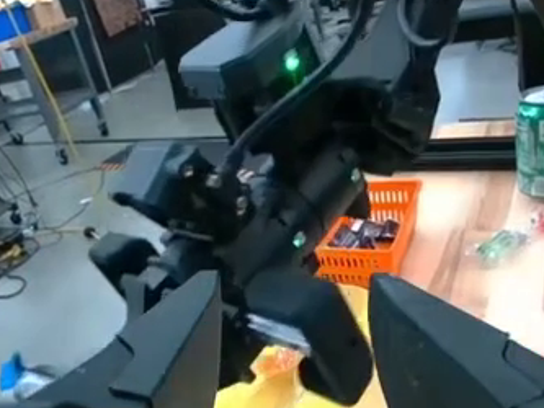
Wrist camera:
the spot at pixel (x=149, y=59) distance from viewpoint	5867 mm.
the spot at pixel (x=123, y=152) ↔ the spot at pixel (x=288, y=382) distance	3822 mm.
the spot at pixel (x=123, y=152) vs the spot at pixel (x=33, y=320) nearer	The spot at pixel (x=33, y=320).
the spot at pixel (x=397, y=74)–the spot at pixel (x=281, y=38) distance	97 mm.
the spot at pixel (x=288, y=382) range from camera	449 mm.
